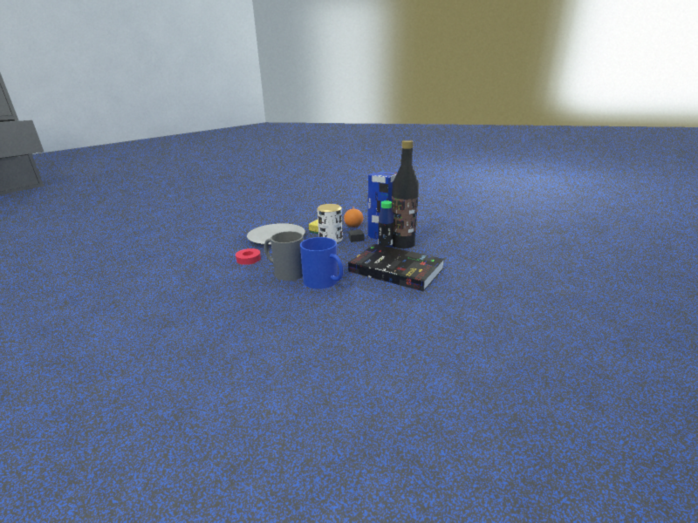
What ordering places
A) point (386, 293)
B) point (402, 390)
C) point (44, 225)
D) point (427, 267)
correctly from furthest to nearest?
1. point (44, 225)
2. point (427, 267)
3. point (386, 293)
4. point (402, 390)

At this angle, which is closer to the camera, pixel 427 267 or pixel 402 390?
pixel 402 390

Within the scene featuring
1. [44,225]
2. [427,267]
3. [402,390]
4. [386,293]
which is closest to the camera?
[402,390]

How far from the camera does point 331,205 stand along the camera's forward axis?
1.105 metres

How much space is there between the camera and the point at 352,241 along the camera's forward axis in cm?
112.1

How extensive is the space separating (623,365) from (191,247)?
109.8 centimetres

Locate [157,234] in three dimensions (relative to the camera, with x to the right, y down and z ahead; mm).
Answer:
(-648, -90, 1212)

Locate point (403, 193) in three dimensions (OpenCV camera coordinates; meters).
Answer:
(0.152, -0.190, 0.997)

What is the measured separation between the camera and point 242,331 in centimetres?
70.9

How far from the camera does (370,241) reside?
1120 millimetres

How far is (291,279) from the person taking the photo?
0.898 m

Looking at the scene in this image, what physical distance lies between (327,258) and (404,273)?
0.189 m

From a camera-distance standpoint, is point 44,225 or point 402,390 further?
point 44,225

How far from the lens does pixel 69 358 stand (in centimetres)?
64.5

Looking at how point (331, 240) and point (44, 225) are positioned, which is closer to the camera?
point (331, 240)

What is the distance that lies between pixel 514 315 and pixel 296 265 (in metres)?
0.506

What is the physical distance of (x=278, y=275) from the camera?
90.1 cm

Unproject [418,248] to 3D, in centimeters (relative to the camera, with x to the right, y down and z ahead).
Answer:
(20.6, -3.8, 106.4)

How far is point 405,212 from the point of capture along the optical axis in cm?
101.9

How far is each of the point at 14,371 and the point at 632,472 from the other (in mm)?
941

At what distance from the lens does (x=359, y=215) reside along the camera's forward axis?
121.4 centimetres

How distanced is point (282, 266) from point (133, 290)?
0.363m

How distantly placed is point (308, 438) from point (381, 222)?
0.659 meters
